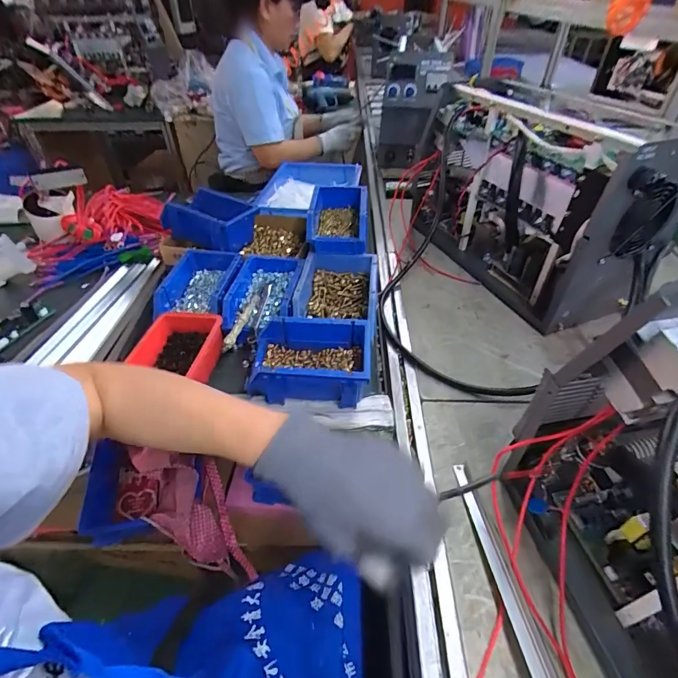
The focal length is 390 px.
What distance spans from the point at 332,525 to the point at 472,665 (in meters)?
0.207

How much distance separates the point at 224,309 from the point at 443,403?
35.3 centimetres

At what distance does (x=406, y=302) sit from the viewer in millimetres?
748

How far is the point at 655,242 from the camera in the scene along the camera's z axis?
23.96 inches

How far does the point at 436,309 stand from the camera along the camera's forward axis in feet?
2.405

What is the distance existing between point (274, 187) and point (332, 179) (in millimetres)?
202

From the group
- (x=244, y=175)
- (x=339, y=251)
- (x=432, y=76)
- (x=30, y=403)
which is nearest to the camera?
(x=30, y=403)

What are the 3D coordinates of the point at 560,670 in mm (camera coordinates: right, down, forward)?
(198, 297, 352)

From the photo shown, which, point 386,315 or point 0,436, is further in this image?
point 386,315

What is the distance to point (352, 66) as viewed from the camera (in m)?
2.165

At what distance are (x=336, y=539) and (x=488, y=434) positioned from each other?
313mm

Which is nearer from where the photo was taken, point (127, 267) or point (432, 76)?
point (127, 267)

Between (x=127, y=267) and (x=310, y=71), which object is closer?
(x=127, y=267)

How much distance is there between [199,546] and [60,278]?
0.556m

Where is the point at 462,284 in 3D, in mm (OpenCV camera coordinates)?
(247, -110, 789)

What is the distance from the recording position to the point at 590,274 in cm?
60.3

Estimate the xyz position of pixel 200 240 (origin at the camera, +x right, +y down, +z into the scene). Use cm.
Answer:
(-26.7, -19.0, 75.5)

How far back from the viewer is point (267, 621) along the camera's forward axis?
1.528 ft

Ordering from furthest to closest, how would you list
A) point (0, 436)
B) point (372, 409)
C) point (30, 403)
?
1. point (372, 409)
2. point (30, 403)
3. point (0, 436)

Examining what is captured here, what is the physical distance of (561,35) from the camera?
181.8cm

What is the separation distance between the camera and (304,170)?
3.291 feet

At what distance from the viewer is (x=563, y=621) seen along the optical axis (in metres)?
0.371

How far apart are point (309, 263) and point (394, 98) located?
73.9cm
